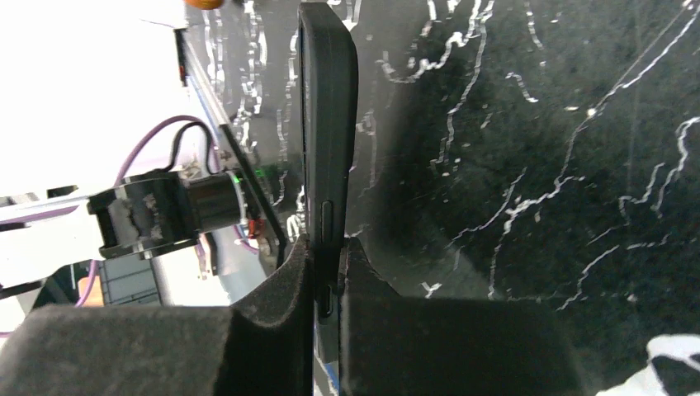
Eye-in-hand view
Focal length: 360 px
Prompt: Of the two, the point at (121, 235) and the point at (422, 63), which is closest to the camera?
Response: The point at (422, 63).

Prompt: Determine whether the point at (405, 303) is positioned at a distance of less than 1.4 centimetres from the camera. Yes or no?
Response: No.

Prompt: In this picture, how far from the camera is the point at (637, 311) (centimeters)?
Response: Around 9.8 centimetres.

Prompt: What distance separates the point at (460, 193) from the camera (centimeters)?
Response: Around 14.3 centimetres.

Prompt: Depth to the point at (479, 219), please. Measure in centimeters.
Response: Around 13.8 centimetres.

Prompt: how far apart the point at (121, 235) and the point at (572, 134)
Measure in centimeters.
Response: Around 37.4 centimetres.

